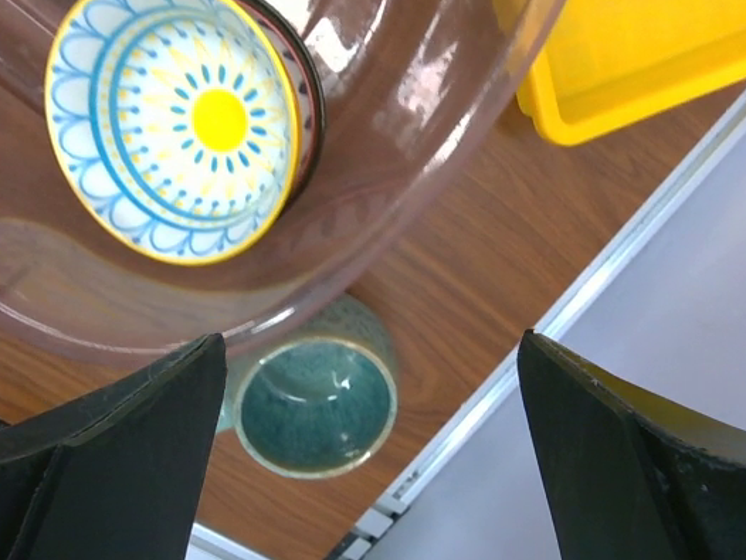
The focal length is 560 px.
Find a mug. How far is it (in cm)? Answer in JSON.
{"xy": [309, 406], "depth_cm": 38.9}
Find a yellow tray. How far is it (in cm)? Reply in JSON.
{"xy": [674, 13], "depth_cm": 36.1}
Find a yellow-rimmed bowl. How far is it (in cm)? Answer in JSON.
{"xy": [173, 119], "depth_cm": 28.2}
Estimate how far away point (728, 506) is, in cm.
6.0
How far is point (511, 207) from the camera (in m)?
0.385
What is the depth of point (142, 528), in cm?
9.5
